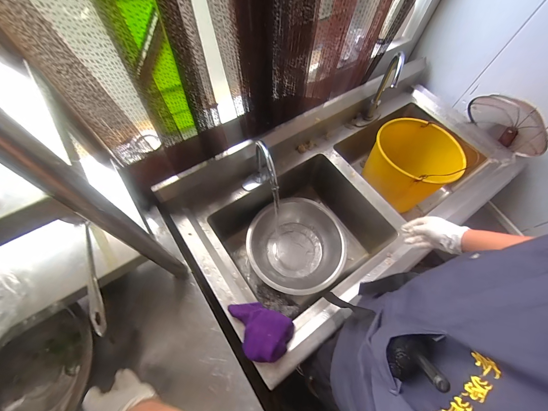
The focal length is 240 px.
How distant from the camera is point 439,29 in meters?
1.035

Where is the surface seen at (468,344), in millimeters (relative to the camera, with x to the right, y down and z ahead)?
(174, 125, 214)

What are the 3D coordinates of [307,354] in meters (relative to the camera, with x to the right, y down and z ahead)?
(0.084, 0.383, 0.621)

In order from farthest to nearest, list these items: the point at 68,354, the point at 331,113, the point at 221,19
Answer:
the point at 331,113, the point at 68,354, the point at 221,19

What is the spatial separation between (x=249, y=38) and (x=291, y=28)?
12.3cm

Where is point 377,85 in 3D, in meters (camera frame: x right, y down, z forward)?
(0.407, -0.472, 0.964)

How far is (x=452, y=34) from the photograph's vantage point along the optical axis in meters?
1.076

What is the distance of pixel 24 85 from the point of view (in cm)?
35.2

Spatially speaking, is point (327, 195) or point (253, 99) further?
point (327, 195)

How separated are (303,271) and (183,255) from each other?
46.6 cm

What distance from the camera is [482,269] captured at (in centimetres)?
30.3

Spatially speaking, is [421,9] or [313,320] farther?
[421,9]

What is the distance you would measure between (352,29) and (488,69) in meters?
0.584

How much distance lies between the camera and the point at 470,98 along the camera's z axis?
1.001 metres

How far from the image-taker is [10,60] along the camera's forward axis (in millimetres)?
351

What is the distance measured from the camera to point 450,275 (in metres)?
0.338

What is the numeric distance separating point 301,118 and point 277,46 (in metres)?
0.266

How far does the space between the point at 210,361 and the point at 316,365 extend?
0.268 meters

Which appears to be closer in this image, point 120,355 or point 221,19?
point 221,19

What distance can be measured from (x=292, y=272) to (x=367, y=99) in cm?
75.8

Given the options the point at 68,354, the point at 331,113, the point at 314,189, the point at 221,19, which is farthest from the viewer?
the point at 314,189

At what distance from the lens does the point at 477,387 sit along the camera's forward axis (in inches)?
7.78

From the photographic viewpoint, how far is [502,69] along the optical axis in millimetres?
878
